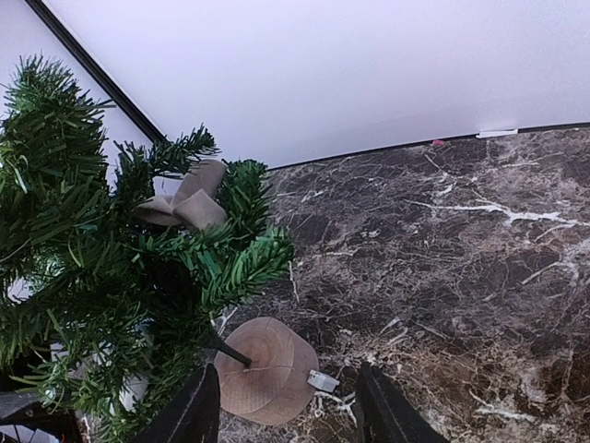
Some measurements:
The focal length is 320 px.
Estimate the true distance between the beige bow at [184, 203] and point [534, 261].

11.8 in

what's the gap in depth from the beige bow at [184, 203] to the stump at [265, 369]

3.2 in

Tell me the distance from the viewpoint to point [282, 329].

11.9 in

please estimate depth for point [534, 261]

9.0 in

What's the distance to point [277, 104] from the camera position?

22.7 in

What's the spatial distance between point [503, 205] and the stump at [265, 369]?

11.8 in

